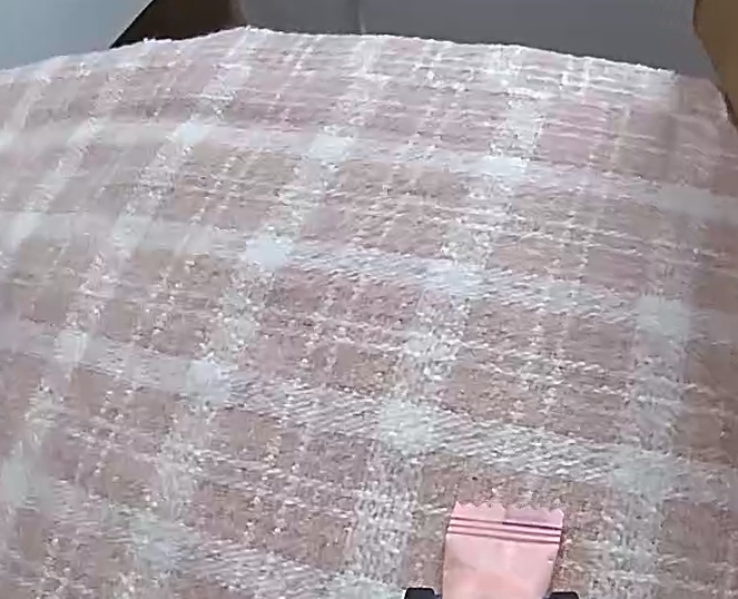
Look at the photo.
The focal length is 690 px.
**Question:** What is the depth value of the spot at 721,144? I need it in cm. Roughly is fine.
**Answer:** 17 cm

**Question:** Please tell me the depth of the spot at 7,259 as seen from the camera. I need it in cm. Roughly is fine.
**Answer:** 20 cm

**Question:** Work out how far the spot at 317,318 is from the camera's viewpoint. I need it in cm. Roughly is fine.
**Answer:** 16 cm

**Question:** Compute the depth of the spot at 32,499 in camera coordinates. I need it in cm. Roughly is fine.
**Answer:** 15 cm

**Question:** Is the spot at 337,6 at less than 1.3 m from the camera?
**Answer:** yes

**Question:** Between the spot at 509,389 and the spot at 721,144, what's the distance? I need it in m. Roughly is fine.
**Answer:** 0.10 m

